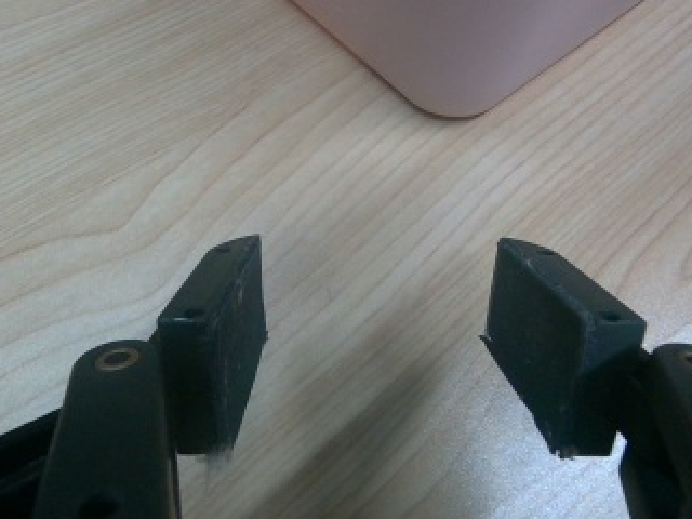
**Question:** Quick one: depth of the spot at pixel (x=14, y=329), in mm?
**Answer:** Roughly 126 mm.

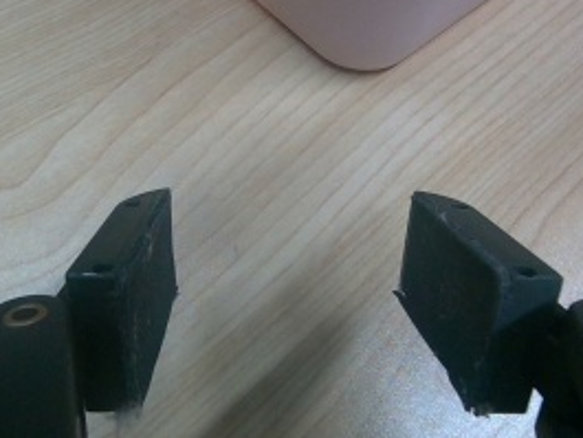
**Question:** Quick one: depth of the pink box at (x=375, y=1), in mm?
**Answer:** Roughly 134 mm.

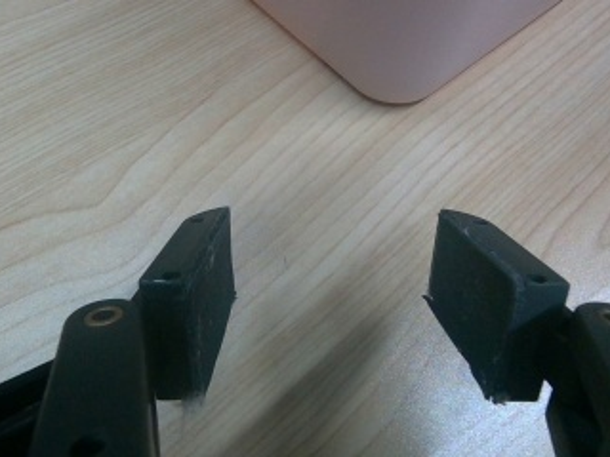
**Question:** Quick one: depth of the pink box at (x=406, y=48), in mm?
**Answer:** Roughly 133 mm.

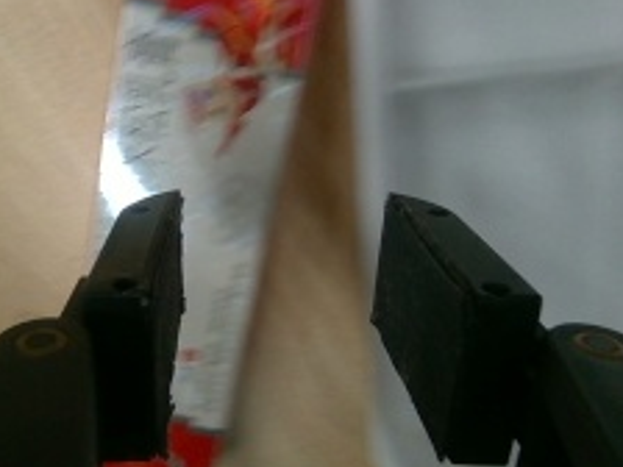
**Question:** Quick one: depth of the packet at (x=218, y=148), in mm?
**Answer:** Roughly 131 mm.

